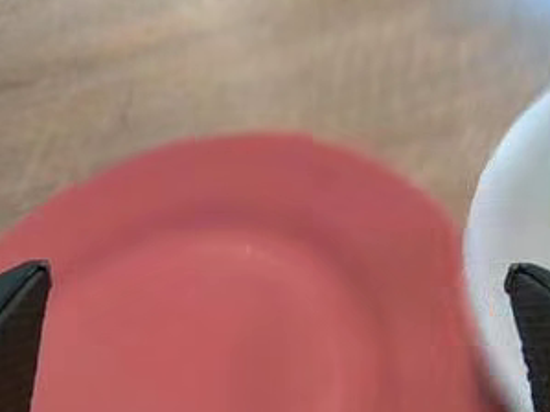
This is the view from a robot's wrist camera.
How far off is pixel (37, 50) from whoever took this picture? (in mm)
Around 422 millimetres.

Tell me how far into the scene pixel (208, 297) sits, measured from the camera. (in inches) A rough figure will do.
9 inches from the camera.

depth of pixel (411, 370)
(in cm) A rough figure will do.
The camera is 19 centimetres from pixel (411, 370).

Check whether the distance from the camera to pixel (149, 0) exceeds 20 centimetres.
yes

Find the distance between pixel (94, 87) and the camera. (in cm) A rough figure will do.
Approximately 36 centimetres.

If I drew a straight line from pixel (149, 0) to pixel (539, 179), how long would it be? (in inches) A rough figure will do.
My estimate is 11 inches.

